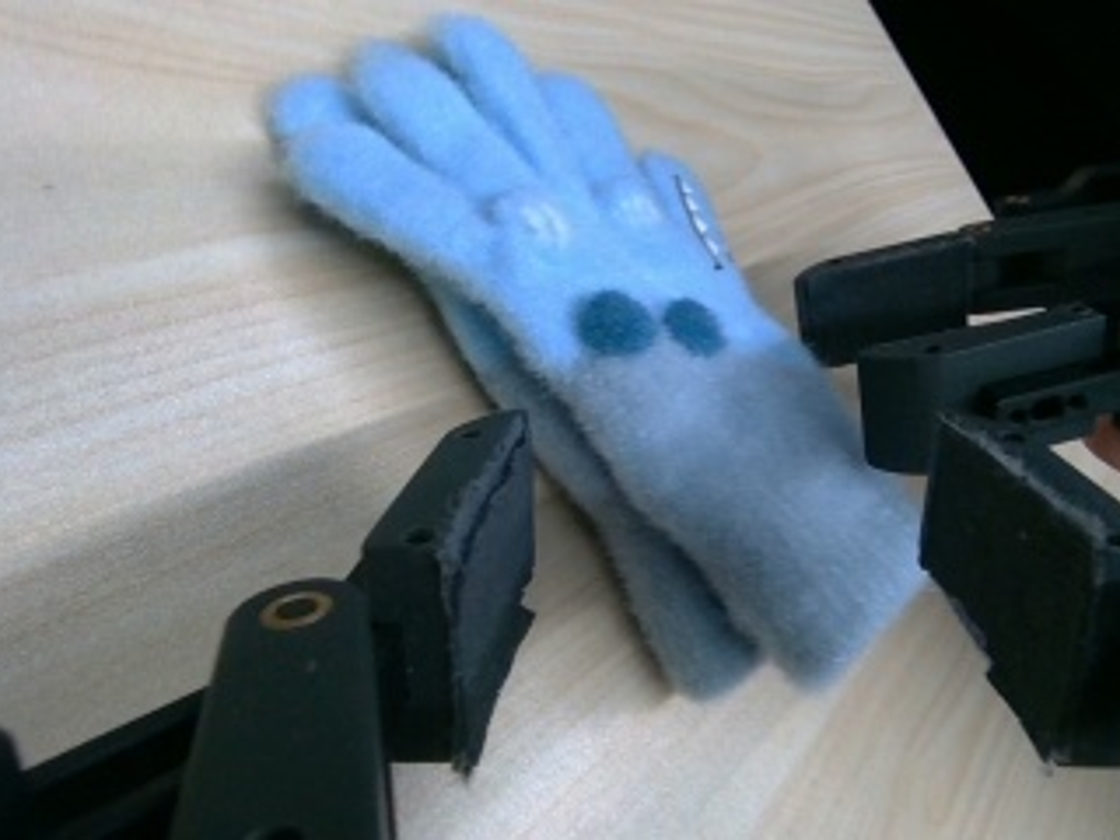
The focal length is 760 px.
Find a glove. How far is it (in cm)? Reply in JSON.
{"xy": [460, 152], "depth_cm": 13.0}
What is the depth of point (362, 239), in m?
0.125
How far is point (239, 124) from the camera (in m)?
0.118
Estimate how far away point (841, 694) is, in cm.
16.3
